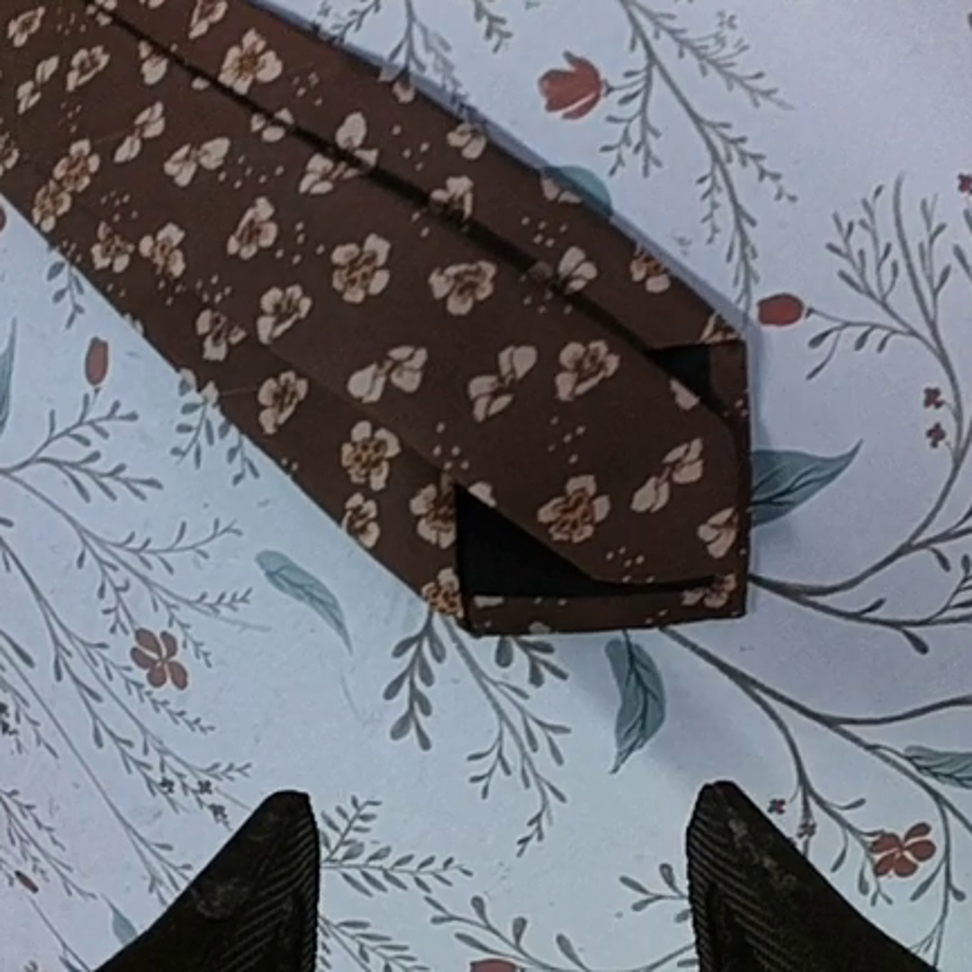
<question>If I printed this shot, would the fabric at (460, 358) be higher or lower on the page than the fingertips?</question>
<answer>In the shot, the fabric at (460, 358) appears higher than the fingertips.</answer>
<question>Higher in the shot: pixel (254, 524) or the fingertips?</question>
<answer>In the shot, pixel (254, 524) appears higher than the fingertips.</answer>
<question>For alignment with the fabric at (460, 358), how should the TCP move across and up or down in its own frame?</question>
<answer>The in-plane displacement from the gripper axis to the fabric at (460, 358) amounts to 6 mm left and 46 mm up.</answer>
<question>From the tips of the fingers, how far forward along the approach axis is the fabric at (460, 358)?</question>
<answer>The axial distance from the jaws to the fabric at (460, 358) is 51 mm.</answer>
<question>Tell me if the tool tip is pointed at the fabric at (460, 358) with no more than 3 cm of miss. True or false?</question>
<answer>false</answer>
